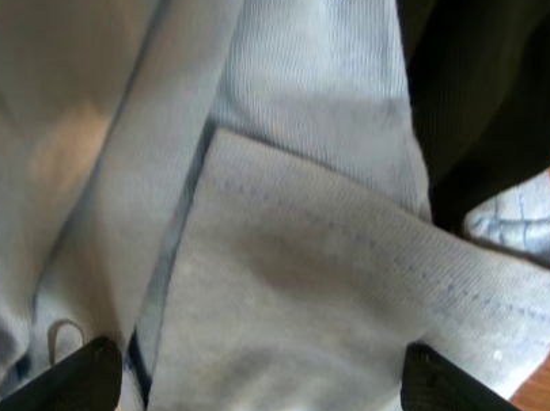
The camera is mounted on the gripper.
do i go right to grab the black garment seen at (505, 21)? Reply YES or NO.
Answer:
YES.
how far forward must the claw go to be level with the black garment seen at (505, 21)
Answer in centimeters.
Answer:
The black garment seen at (505, 21) is 2.5cm ahead.
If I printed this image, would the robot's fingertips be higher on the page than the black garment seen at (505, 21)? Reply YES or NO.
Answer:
NO.
